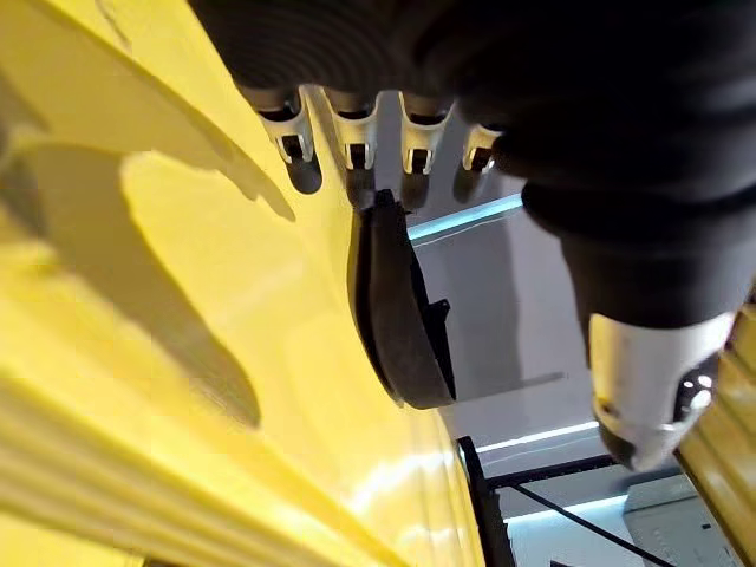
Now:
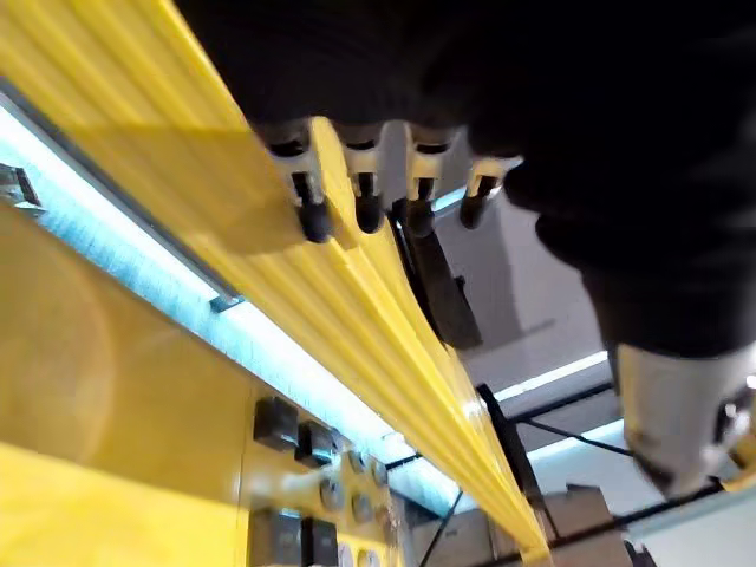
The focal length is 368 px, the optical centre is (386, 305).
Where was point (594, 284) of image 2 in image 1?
on the gripper
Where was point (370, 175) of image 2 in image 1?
on the gripper
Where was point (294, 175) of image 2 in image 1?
on the gripper
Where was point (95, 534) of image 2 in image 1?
out of view
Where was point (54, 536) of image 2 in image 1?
out of view
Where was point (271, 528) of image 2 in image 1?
out of view
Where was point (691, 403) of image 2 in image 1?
on the gripper
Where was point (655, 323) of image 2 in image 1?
on the gripper
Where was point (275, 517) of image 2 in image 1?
out of view
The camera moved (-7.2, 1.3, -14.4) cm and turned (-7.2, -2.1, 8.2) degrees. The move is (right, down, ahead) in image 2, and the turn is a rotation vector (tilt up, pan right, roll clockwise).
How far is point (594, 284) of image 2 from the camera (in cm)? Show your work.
Same point in image 1: it moves with the camera, so can't triangulate
Depth ≈ 7.9 cm
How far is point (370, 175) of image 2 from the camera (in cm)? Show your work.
Same point in image 1: it moves with the camera, so can't triangulate
Depth ≈ 12.4 cm
